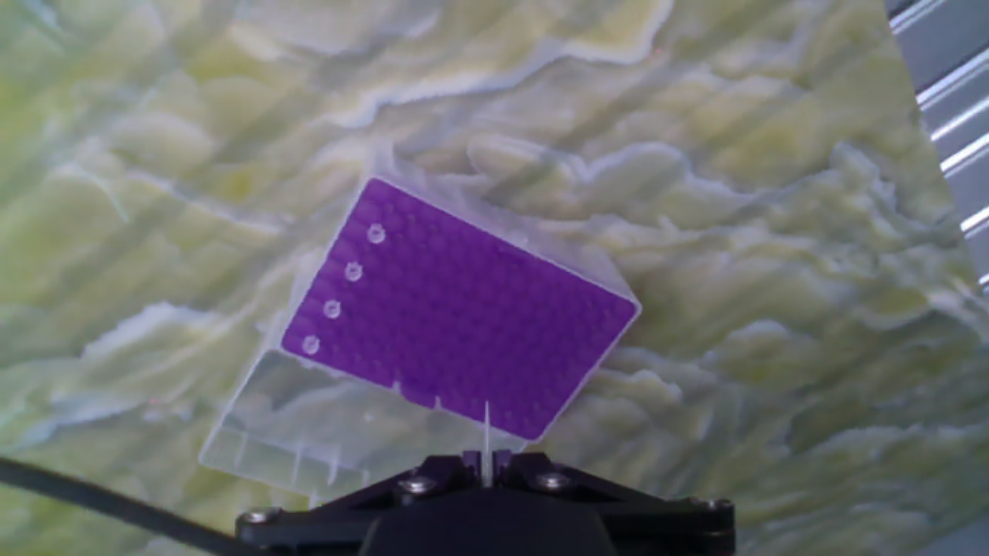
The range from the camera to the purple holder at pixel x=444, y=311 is 27 centimeters.
